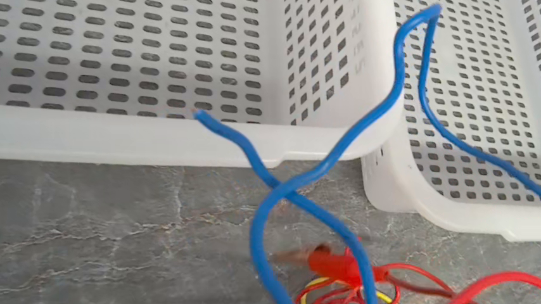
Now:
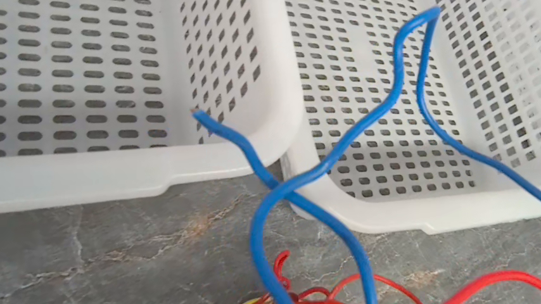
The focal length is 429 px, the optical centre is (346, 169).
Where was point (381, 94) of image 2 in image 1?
[461, 98]
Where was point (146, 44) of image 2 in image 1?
[250, 27]
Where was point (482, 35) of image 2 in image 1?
out of view
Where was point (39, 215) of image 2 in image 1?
[148, 172]
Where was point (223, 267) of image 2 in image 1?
[300, 244]
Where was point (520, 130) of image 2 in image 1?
out of view
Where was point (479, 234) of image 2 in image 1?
out of view
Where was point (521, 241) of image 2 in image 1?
out of view
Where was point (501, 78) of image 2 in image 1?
out of view
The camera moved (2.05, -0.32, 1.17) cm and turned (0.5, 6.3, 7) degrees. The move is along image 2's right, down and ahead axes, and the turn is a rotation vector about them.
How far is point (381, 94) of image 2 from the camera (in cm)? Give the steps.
Match in image 1: (461, 98)
Lens distortion: small
Corrected for the turn = (461, 98) rotated by (-0.5, -6.3, -7) degrees = (403, 93)
Parallax in x = 403 - 381 = 22 px
Pixels from centre = 403 - 346 = 57 px
Depth = (focal length × move right - pixels from centre × move ahead) / parallax = (429 × 2.05 - 57 × 1.17) / 22 = (879.45 - 66.69) / 22 = 812.76 / 22 = 36.9 cm
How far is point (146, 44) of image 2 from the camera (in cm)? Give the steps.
Match in image 1: (250, 27)
Lens distortion: small, but non-square pixels can throw off triangulation
Depth by eye ≈ 27.9 cm
